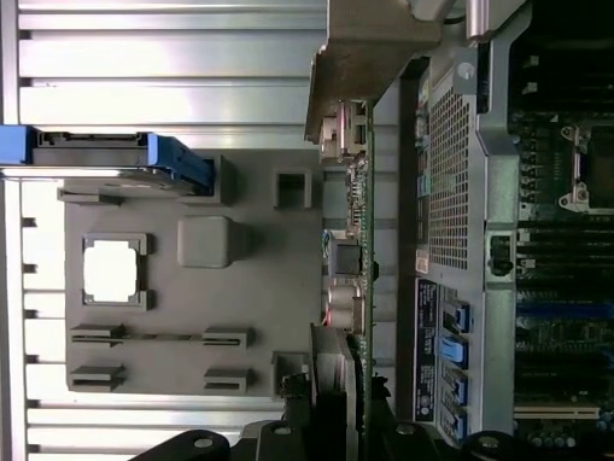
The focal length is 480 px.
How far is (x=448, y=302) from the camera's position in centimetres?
34.2

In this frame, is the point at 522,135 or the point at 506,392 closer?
the point at 506,392

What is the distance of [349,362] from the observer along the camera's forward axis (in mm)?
130

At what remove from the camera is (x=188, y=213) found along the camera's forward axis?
40.2cm

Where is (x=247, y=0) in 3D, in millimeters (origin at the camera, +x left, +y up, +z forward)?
(50, 193, 409)

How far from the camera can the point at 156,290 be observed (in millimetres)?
402

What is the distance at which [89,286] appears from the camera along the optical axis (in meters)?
0.387

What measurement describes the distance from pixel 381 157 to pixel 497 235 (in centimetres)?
18.3

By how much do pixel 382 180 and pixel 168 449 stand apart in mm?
334

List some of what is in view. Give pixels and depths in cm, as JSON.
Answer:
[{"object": "tray", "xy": [268, 301], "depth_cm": 40.1}, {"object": "gpu", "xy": [358, 263], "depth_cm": 14.7}]

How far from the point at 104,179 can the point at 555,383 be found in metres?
0.372

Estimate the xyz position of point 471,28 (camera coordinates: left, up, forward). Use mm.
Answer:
(-84, 104, 249)

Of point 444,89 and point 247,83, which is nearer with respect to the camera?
point 444,89

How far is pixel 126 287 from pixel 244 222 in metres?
0.111

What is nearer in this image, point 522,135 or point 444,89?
point 444,89

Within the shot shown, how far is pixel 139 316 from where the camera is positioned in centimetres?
40.1

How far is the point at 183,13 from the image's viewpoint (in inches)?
16.17

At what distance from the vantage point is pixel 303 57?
40.7cm
